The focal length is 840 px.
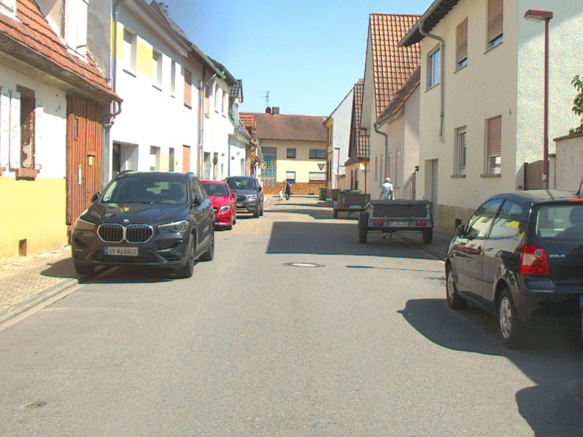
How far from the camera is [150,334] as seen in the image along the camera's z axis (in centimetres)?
841

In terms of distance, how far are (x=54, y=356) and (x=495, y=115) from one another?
13.9 m

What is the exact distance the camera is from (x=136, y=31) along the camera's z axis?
78.0 feet

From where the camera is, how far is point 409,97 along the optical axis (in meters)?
33.1

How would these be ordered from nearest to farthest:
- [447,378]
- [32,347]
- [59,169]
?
1. [447,378]
2. [32,347]
3. [59,169]

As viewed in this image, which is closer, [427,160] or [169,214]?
[169,214]

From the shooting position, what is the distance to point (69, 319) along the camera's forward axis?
31.1 ft

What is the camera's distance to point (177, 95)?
1187 inches

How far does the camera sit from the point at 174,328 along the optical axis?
871 cm

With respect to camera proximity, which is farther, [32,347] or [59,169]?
[59,169]

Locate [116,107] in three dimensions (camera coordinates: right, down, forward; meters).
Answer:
(-4.49, -2.72, 21.77)

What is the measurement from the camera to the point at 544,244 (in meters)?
7.76

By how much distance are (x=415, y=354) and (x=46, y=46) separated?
10.9 m

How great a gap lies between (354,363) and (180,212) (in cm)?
669

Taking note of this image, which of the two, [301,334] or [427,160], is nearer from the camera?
[301,334]

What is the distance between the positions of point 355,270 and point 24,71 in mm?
6605

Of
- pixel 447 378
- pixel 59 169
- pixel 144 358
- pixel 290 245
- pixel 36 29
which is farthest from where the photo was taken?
pixel 290 245

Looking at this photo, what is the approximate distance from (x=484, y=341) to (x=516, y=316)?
0.40m

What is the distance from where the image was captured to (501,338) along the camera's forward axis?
332 inches

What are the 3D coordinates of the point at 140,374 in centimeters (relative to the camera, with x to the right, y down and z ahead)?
(-120, 119, 684)

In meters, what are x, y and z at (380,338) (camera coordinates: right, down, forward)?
(0.88, 1.13, 8.34)

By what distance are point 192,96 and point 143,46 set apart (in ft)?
33.1

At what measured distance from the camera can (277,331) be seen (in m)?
8.59
